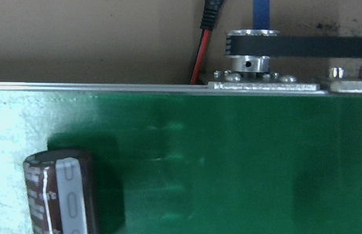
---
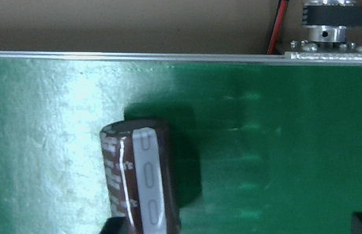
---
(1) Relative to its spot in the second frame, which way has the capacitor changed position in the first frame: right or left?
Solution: Left.
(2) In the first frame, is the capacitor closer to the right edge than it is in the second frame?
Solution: No.
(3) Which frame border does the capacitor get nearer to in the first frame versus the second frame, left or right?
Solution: Left.
